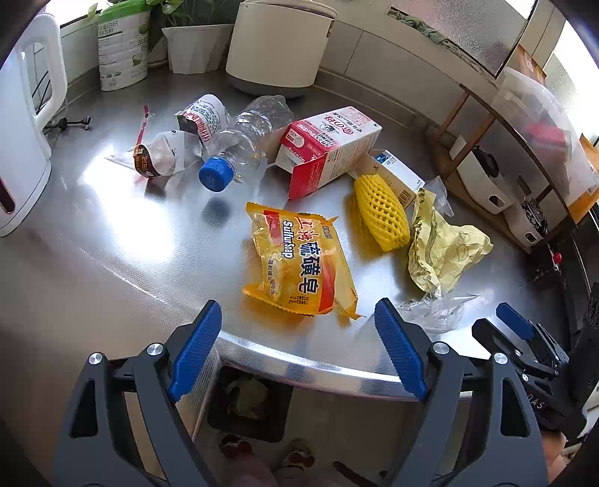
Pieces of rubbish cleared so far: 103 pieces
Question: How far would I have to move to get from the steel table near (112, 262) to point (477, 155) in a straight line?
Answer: 0.623 meters

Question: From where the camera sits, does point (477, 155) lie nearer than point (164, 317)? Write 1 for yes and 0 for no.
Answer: 0

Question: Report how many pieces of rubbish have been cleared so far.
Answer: 103 pieces

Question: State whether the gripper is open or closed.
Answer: The gripper is open.

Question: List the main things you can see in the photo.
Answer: A yellow-orange packet, a plastic bottle with a blue cap, a red and white carton, a yellow foam net, crumpled gold foil and other wrappers lie on a metal counter, with a potted plant and white appliances around them.

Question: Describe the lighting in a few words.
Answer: Bright, with glare on the metal

